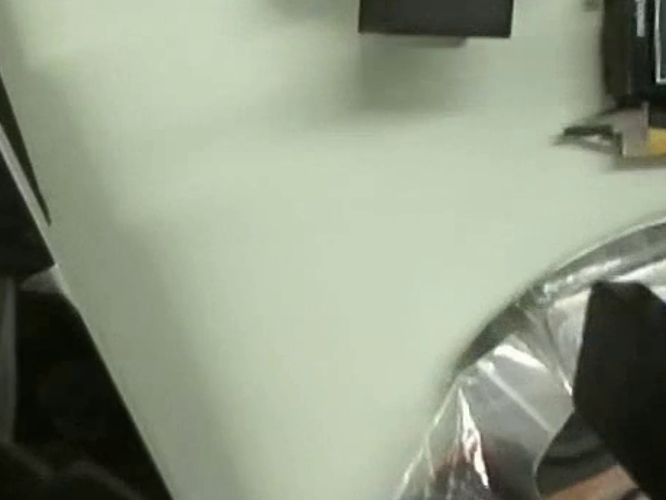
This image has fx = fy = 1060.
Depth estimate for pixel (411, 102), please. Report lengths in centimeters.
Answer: Approx. 30.5 centimeters
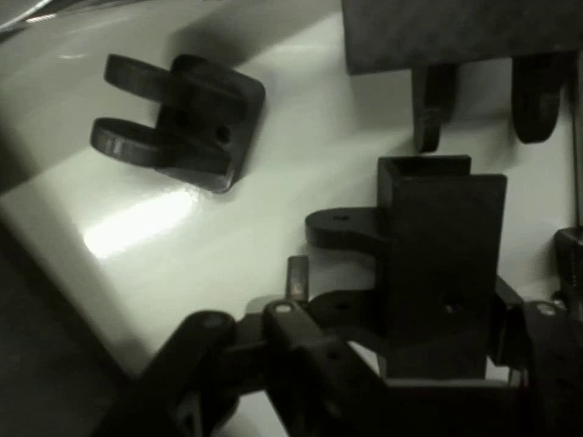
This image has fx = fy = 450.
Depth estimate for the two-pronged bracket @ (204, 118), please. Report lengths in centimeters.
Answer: Approx. 14.4 centimeters
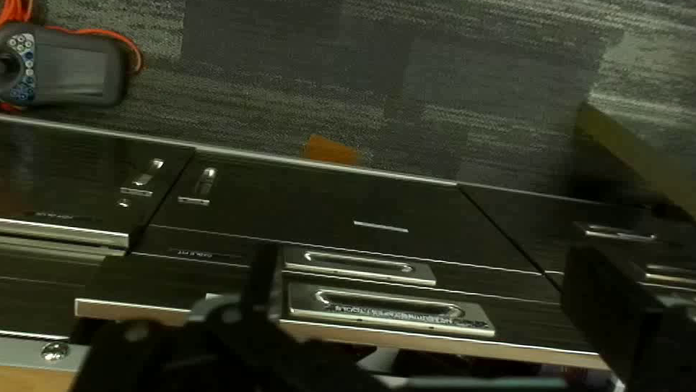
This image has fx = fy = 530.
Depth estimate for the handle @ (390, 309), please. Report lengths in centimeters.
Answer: Approx. 56.5 centimeters
